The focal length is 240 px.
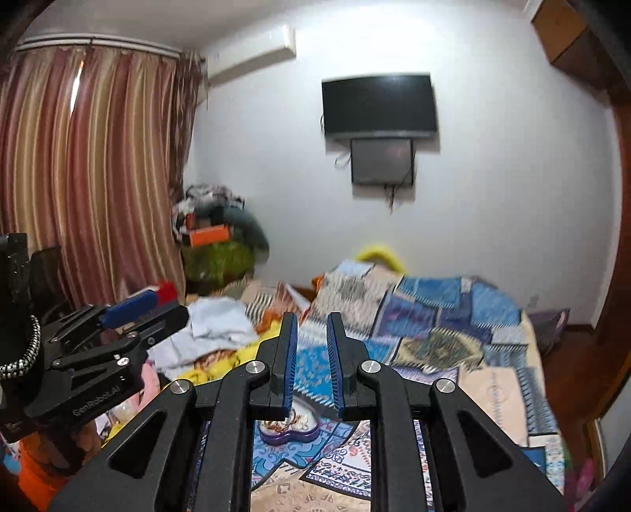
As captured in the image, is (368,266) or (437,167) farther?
(437,167)

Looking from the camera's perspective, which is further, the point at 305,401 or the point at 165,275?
the point at 165,275

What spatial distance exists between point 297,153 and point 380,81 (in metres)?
0.783

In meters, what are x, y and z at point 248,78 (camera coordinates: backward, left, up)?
(-1.585, 0.493, 1.529)

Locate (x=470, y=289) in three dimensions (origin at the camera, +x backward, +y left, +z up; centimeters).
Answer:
(-77.6, -62.2, -11.0)

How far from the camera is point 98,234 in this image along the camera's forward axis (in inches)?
47.77

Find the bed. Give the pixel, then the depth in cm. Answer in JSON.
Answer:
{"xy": [453, 338], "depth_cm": 54.6}

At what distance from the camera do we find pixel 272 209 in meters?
1.838

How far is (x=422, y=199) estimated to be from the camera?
1.368 m

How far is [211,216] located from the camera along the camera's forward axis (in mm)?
1612

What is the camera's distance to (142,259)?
60.76 inches

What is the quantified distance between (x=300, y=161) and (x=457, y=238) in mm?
1184

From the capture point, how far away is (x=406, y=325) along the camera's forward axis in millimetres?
727

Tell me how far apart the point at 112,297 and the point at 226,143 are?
5.043 feet

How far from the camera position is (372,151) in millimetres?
1347

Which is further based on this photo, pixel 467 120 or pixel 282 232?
pixel 282 232

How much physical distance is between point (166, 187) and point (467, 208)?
2.203 m

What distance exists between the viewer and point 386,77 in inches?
45.14
